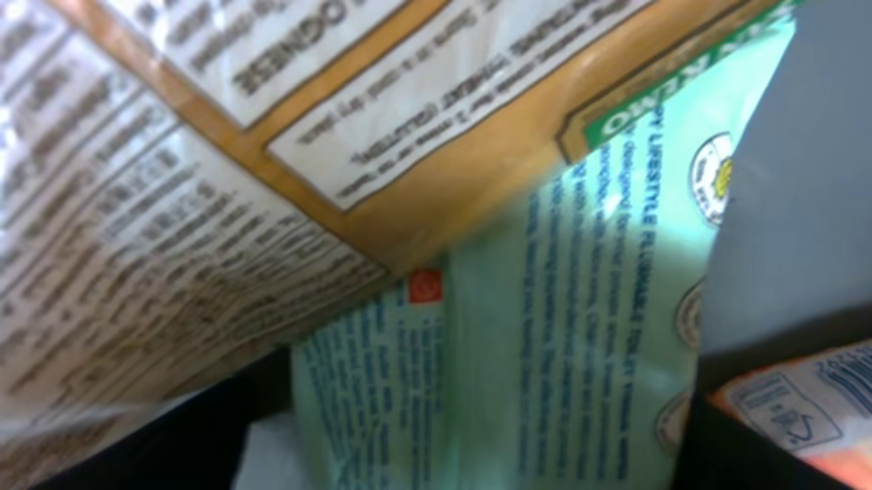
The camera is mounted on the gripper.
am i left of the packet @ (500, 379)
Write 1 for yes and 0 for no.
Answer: 1
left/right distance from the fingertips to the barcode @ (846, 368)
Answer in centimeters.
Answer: Best guess: 7.8 centimeters right.
